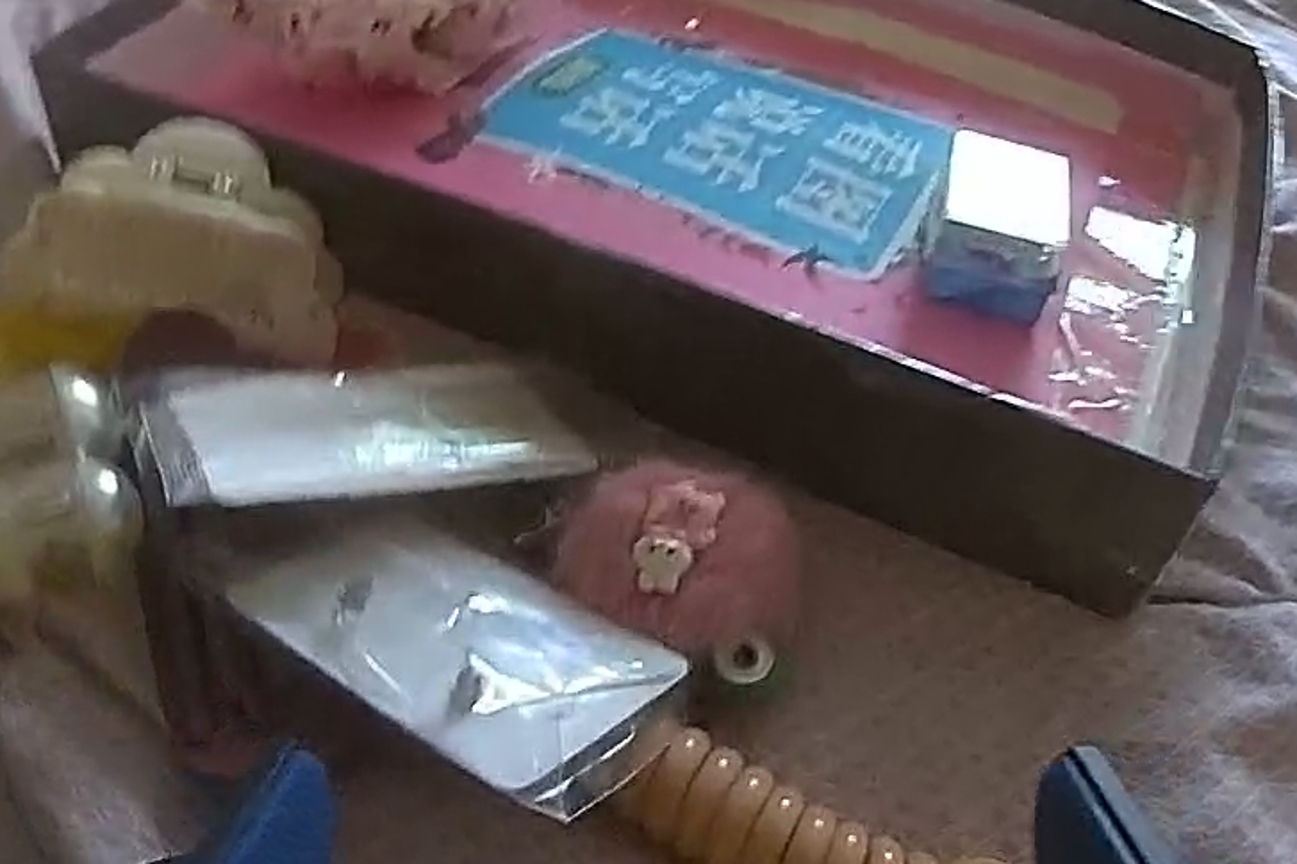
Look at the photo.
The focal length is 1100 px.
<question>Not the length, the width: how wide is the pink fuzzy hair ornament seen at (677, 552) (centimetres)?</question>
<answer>3.9 centimetres</answer>
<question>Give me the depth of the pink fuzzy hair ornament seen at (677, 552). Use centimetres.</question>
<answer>16.6 centimetres</answer>
